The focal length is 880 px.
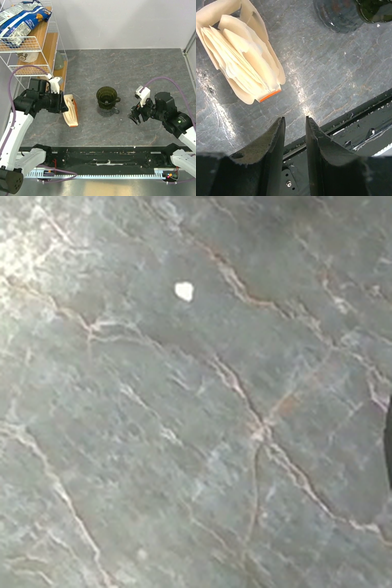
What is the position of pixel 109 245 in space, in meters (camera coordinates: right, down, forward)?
(-0.031, -0.053, 0.316)

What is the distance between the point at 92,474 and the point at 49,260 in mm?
78

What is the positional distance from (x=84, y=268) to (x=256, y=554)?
4.62 inches

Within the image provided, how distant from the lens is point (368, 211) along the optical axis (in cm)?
31.2

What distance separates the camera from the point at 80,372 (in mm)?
315

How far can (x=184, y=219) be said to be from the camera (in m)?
0.315

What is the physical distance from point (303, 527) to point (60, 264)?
0.127 m

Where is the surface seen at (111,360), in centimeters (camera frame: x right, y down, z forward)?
(-3.0, -1.2, 31.4)

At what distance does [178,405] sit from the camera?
0.313 meters

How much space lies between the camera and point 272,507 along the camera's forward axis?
31.0 centimetres

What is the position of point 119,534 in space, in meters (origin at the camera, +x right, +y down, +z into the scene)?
(-0.027, 0.049, 0.312)

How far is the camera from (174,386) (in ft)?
1.027

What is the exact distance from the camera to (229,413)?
31.2 cm

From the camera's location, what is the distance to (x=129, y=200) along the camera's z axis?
1.037ft

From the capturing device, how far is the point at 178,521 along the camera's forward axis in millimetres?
311
